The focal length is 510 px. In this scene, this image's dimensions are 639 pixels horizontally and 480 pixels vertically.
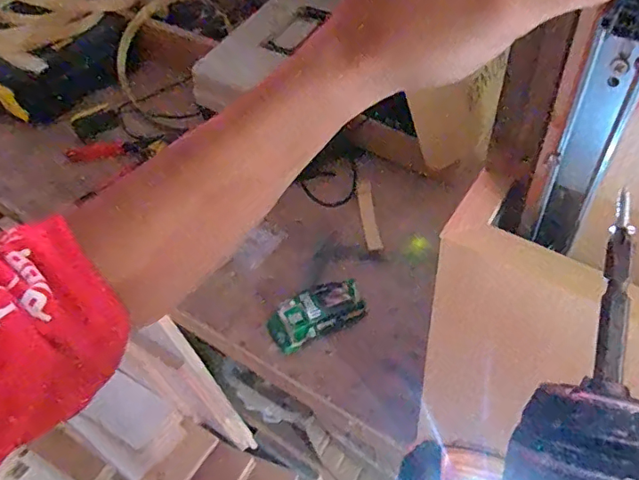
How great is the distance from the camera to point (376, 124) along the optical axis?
2.476ft

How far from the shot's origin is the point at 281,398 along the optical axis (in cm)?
104.8

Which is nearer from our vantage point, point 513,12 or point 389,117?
point 513,12

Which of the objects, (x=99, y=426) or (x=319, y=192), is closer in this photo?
(x=319, y=192)

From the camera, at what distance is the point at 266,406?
106.7 centimetres

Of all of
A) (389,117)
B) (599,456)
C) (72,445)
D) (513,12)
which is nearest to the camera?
(599,456)

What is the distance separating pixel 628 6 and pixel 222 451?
128.5 centimetres

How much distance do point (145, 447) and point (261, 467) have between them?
311 mm

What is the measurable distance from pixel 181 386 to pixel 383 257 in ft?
2.262

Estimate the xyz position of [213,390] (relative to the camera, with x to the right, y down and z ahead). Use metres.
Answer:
(-0.244, 0.351, 1.246)

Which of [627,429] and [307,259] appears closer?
[627,429]

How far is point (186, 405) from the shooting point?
1.237 m

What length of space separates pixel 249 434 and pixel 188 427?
0.497 ft

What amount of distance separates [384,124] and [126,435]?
91.1 cm

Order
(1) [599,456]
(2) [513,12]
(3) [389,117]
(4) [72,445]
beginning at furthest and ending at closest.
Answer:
1. (4) [72,445]
2. (3) [389,117]
3. (2) [513,12]
4. (1) [599,456]

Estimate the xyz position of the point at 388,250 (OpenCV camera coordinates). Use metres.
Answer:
(0.107, 0.015, 0.763)

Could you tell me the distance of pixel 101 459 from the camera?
1.195m

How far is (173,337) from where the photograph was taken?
3.812 feet

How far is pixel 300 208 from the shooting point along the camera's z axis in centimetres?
77.0

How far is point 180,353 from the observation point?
1.190 meters

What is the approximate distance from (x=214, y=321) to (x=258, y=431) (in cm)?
71.5

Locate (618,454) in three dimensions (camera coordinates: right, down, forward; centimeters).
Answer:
(6.2, 4.4, 10.1)

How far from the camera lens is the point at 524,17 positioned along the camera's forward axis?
16.5cm
